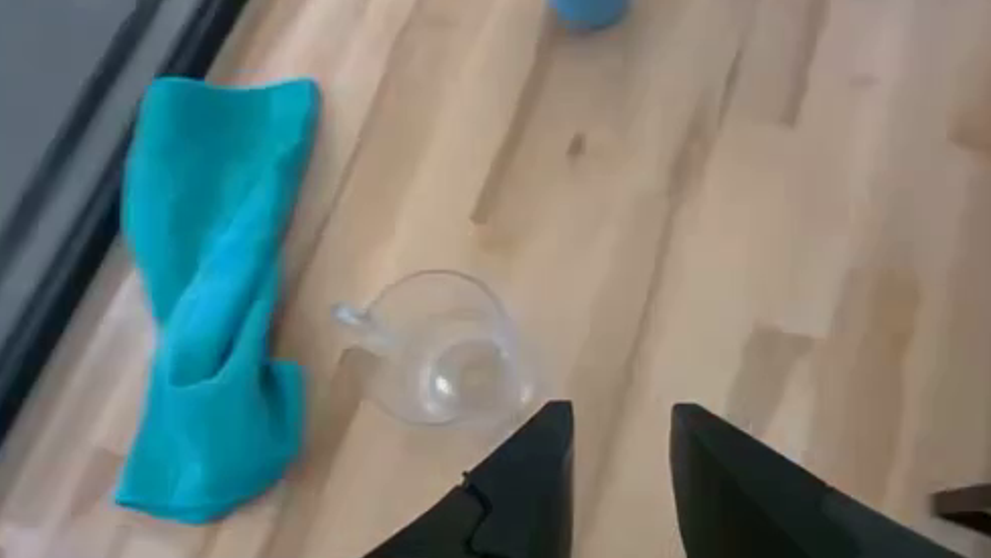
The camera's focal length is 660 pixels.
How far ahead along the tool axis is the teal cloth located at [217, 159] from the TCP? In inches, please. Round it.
13 inches
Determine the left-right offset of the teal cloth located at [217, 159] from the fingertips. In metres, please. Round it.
left by 0.24 metres
